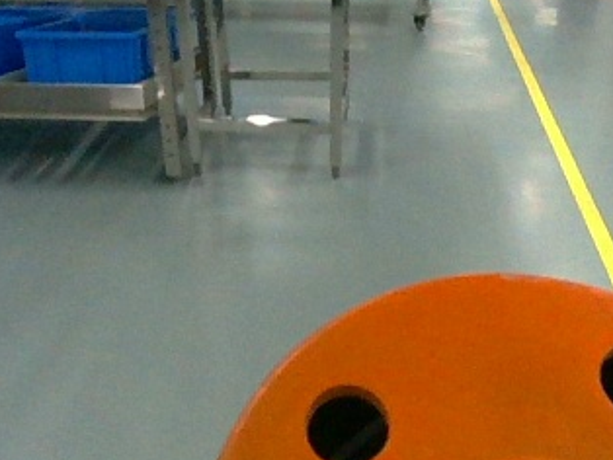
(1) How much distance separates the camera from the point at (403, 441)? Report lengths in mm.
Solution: 78 millimetres
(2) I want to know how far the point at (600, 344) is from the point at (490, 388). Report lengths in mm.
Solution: 13 millimetres
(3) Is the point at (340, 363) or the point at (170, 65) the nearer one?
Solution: The point at (340, 363)
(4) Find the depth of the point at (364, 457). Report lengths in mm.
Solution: 84 millimetres
